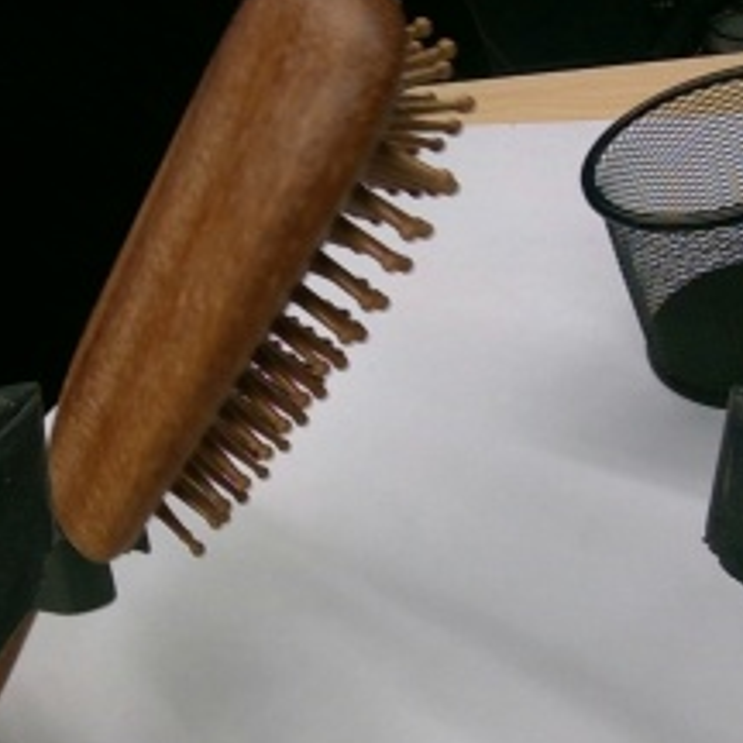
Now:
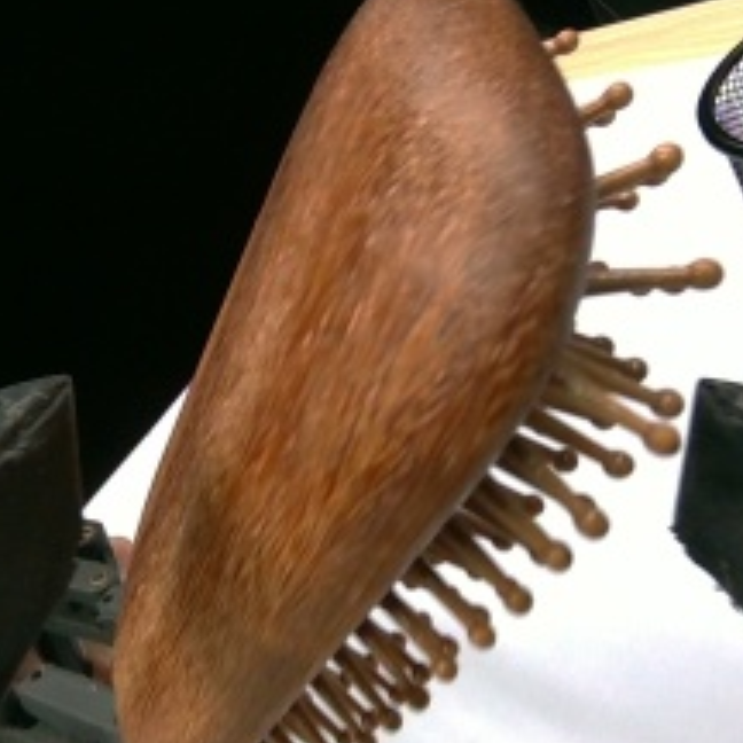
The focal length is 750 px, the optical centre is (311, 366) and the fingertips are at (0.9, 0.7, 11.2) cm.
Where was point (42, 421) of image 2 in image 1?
[8, 430]
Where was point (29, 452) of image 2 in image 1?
out of view
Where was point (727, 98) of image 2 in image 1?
[606, 165]
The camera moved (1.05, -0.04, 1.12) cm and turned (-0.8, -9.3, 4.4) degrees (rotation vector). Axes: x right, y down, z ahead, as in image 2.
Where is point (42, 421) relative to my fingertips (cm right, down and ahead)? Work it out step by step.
Same point in image 1: (8, 430)
Lens distortion: small
With the camera's turn undone = (8, 430) rotated by (0.8, 9.3, -4.4) degrees = (147, 434)
Parallax in x = 147 − 42 = 105 px
Pixels from centre = 147 − 311 = -164 px
Depth = (focal length × move right − pixels from centre × move ahead) / parallax = (750 × 1.05 − (-164) × 1.12) / 105 = (787.5 − (-183.68)) / 105 = 971.18 / 105 = 9.2 cm
Right of the camera = (x − centre x) × depth / focal length = (42 − 311) × 9.2 / 750 = -3.3 cm
Down from the camera = (y − centre y) × depth / focal length = (421 − 366) × 9.2 / 750 = 0.7 cm
Offset = (right, down, depth) − fingertips = (-3.3, 0.7, 9.2) − (0.9, 0.7, 11.2) = (-4.2, 0.0, -2.0) cm
Between the fingers? maybe
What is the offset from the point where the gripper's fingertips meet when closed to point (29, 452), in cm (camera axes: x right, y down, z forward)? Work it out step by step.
Same point in image 1: out of view, so can't triangulate
Depth ≈ 8.2 cm
Right of the camera = (x − centre x) × depth / focal length = (29 − 311) × 8.2 / 750 = -3.1 cm
Down from the camera = (y − centre y) × depth / focal length = (452 − 366) × 8.2 / 750 = 0.9 cm
Offset = (right, down, depth) − fingertips = (-3.1, 0.9, 8.2) − (0.9, 0.7, 11.2) = (-4.0, 0.2, -3.0) cm
Between the fingers? maybe
